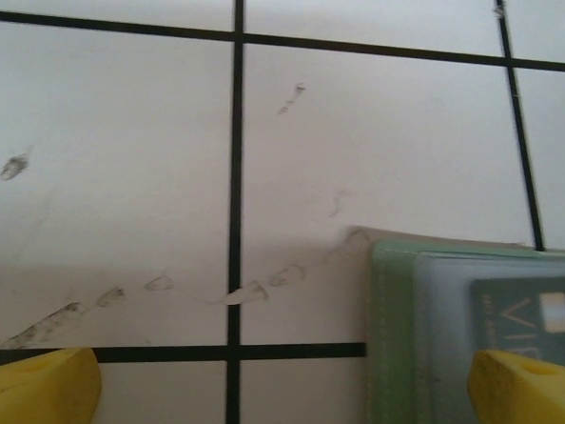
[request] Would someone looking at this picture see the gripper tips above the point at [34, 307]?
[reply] no
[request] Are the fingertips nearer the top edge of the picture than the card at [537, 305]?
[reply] no
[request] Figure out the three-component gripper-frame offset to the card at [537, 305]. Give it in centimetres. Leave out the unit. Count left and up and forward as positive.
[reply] -7.6, +0.3, +2.2
